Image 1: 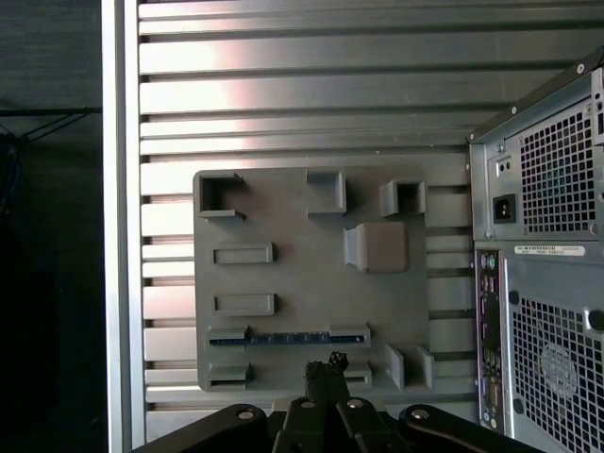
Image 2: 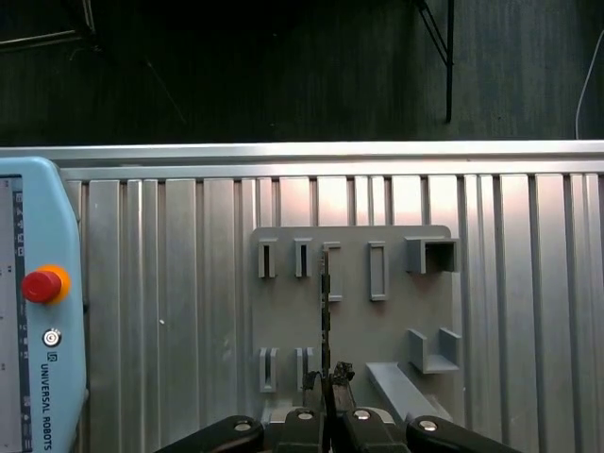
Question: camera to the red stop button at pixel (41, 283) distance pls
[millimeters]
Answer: 328

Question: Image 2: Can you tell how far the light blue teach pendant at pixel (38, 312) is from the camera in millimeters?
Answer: 345

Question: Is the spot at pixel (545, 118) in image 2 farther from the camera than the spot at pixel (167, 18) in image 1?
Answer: yes

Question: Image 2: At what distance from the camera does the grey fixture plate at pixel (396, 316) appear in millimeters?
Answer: 385

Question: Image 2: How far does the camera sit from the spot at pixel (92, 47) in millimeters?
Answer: 1105

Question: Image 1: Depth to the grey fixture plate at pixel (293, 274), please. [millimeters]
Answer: 350

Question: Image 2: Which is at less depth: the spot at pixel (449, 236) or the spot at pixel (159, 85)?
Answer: spot at pixel (449, 236)

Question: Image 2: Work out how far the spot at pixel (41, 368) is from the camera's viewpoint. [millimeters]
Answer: 344

